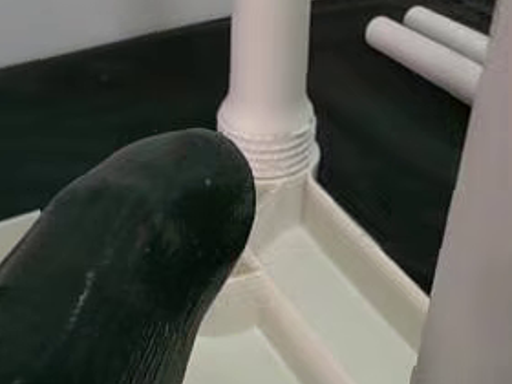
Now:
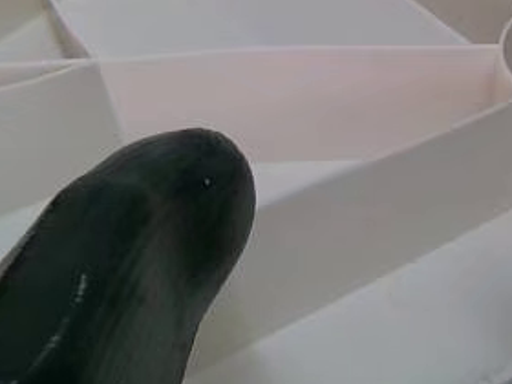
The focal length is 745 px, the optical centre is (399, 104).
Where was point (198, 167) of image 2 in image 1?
on the gripper
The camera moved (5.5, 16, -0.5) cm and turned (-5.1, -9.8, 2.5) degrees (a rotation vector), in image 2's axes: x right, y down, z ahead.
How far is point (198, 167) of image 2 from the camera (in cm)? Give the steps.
In image 1: it moves with the camera, so can't triangulate
Depth by eye ≈ 8.8 cm
